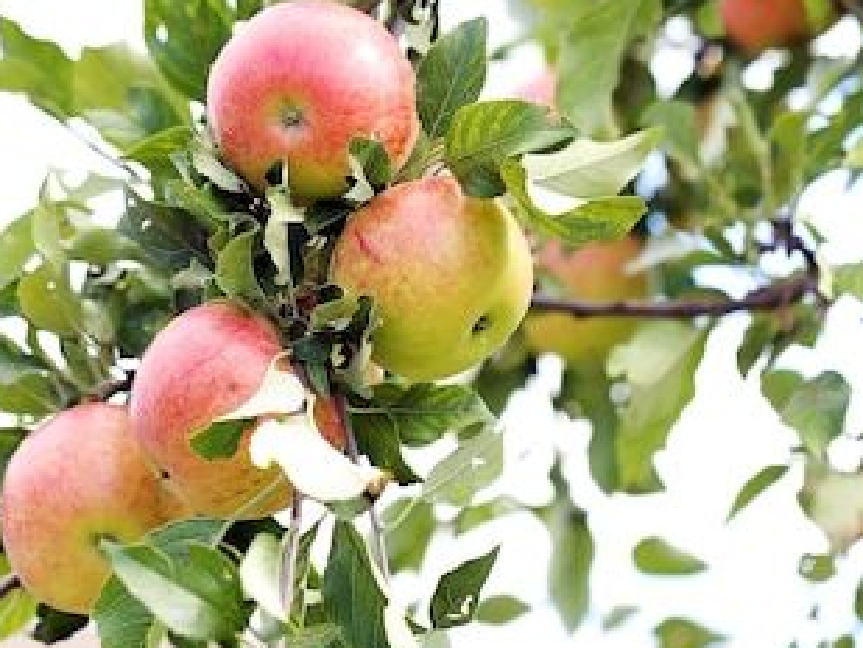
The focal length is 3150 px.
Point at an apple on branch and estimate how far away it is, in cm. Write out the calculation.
Position in the image: (208, 395)
Opposite edges: (196, 305), (238, 515)
Size in the image = sqrt((238 - 196)^2 + (515 - 305)^2) = 214 px
Real size ≈ 7.2 cm
Depth = focal length * real size / size in the image = 3150 * 7.2 / 214 = 106.0 cm
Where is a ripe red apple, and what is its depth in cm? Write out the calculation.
Position in the image: (76, 501)
Opposite edges: (40, 599), (115, 406)
Size in the image = sqrt((115 - 40)^2 + (599 - 406)^2) = 207 px
Real size ≈ 7.5 cm
Depth = focal length * real size / size in the image = 3150 * 7.5 / 207 = 114.1 cm
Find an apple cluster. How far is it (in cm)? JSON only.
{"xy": [308, 157], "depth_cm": 110.0}
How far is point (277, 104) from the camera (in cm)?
109.8
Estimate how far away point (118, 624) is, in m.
1.022
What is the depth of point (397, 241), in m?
1.078
